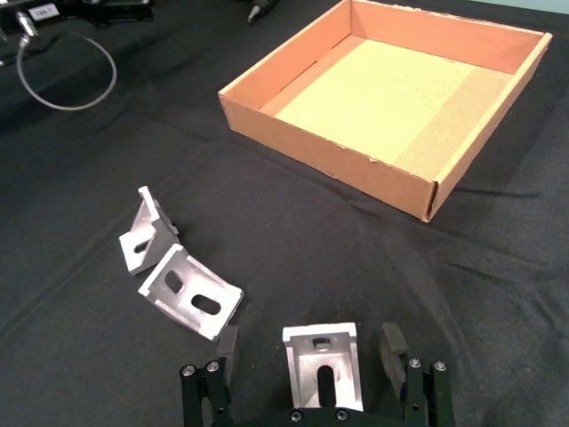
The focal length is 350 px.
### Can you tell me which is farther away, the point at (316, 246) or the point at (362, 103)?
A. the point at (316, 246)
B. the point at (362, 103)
B

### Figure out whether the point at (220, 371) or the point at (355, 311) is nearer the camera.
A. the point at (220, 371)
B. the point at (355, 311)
A

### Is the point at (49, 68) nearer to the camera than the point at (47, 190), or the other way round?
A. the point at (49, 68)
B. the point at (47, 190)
B

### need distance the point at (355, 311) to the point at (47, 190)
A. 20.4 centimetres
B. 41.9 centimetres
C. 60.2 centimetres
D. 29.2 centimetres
D

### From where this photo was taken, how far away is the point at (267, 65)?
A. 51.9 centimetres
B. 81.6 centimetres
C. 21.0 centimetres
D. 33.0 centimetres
D

